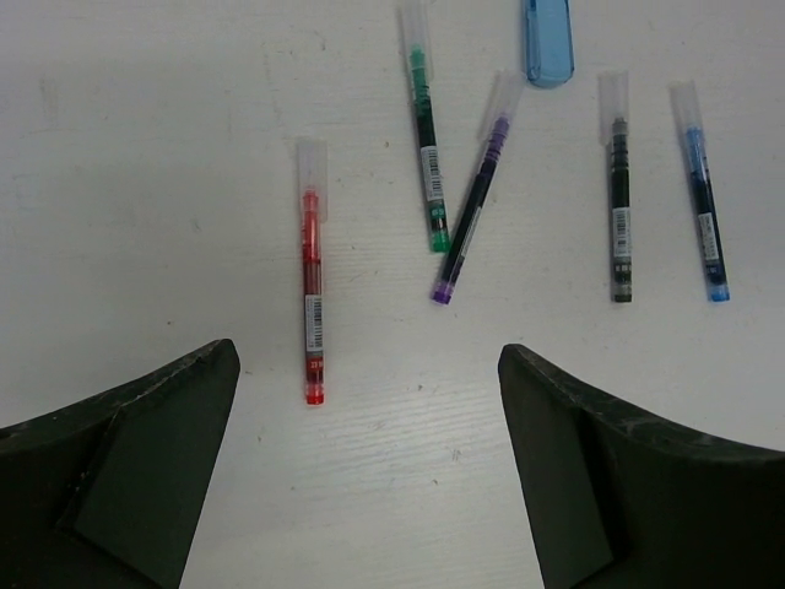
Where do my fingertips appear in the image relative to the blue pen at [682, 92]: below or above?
below
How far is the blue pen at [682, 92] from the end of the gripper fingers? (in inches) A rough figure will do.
around 12 inches
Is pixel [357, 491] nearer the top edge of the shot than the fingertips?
no
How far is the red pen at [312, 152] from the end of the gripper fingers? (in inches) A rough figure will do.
around 6 inches
